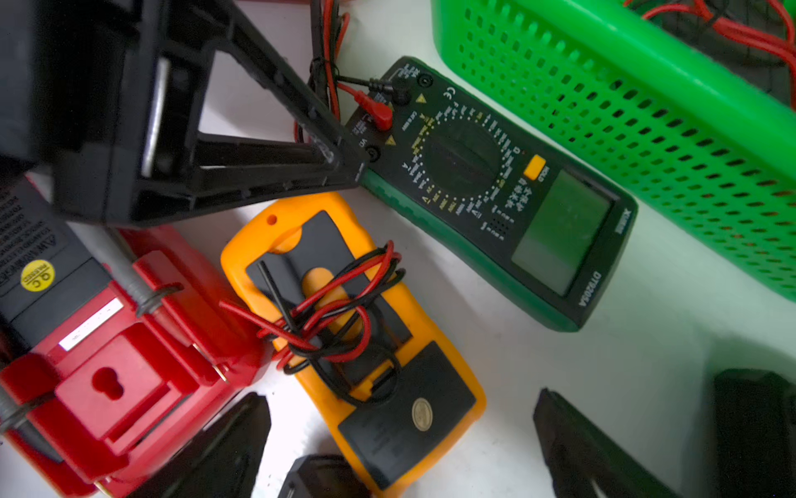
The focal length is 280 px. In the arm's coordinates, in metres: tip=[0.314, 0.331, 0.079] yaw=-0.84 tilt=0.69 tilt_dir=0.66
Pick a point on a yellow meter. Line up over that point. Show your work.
Yellow meter: pixel (404, 414)
Going straight down, the gripper lands at: (396, 384)
Gap right in the picture ≈ 0.004 m
Gap up in the picture ≈ -0.012 m
Picture right, in the arm's axes = (cos(yaw), sin(yaw)) = (cos(-0.84), sin(-0.84)) = (0.667, -0.745)
Picture up, in the arm's axes = (-sin(yaw), cos(yaw)) = (0.745, 0.667)
Move = gap right × picture right + gap up × picture up = 0.004 × (0.667, -0.745) + (-0.012) × (0.745, 0.667) = (-0.006, -0.011) m
Goal = tip + move = (0.314, 0.331) + (-0.006, -0.011) = (0.308, 0.320) m
Length of the move = √((-0.006)² + (-0.011)²) = 0.013 m
Lined up before the move (within 0.02 m)? 0.013 < 0.02, so yes
